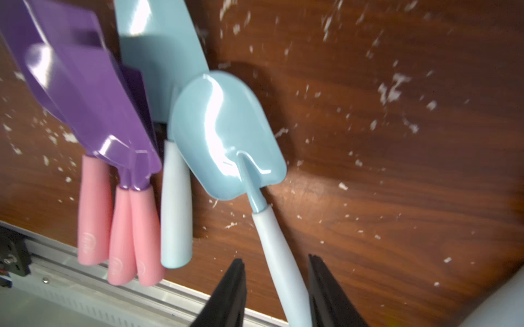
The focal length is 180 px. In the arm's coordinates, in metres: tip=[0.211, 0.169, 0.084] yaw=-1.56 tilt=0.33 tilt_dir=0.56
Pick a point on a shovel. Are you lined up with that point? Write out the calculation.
Shovel: pixel (219, 128)
Going straight down, the gripper lands at: (280, 210)
Error right in the image ≈ -0.046 m
Error up in the image ≈ 0.066 m
Image right, in the arm's axes = (cos(yaw), sin(yaw)) = (cos(-1.56), sin(-1.56)) = (0.011, -1.000)
Image up, in the arm's axes = (-sin(yaw), cos(yaw)) = (1.000, 0.011)
Move = error right × image right + error up × image up = -0.046 × (0.011, -1.000) + 0.066 × (1.000, 0.011) = (0.065, 0.047) m
Target = tip + move = (0.211, 0.169) + (0.065, 0.047) = (0.276, 0.216) m
Distance to move = √(0.065² + 0.047²) = 0.080 m
Lined up (within 0.02 m)? 0.080 ≥ 0.02, so no
